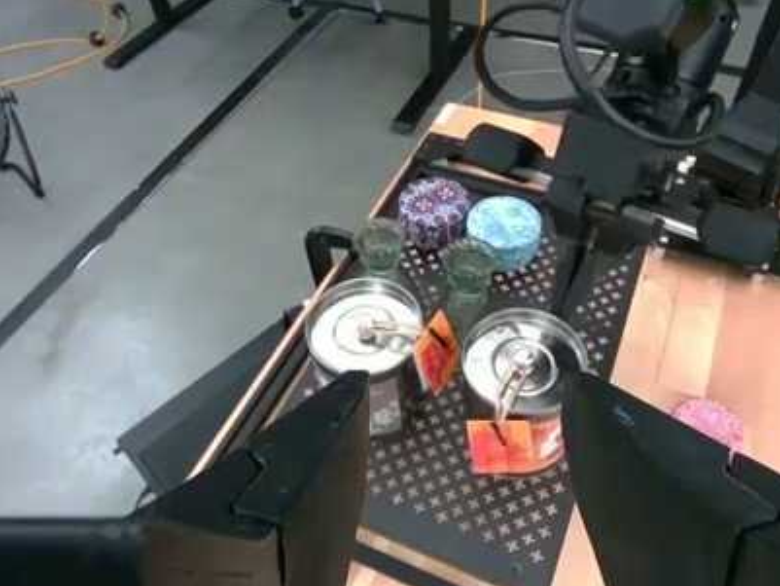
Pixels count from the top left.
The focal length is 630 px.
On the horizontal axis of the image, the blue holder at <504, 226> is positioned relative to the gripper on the right.
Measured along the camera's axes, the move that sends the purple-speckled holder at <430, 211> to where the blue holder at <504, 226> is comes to 6.1 cm to the right, 1.5 cm down and 1.5 cm back.
